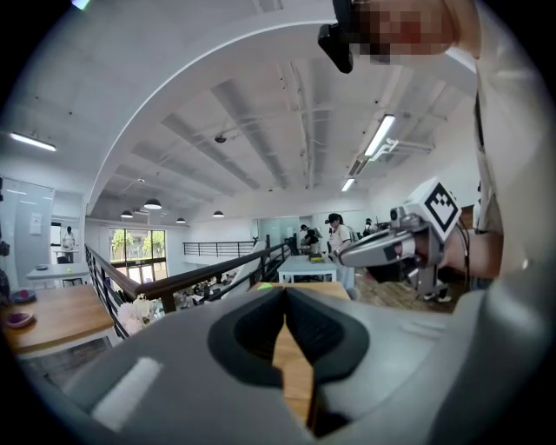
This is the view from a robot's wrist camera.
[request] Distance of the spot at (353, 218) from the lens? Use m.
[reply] About 5.735 m from the camera.
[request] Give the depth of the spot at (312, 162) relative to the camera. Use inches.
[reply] The spot at (312, 162) sits about 148.3 in away.
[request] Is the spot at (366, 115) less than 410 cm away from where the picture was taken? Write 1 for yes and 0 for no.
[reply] 1
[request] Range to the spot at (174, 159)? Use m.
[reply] 3.276 m from the camera.
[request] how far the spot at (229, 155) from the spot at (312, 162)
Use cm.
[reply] Somewhere around 261.3 cm.
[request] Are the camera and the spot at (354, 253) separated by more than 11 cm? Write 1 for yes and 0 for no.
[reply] 1
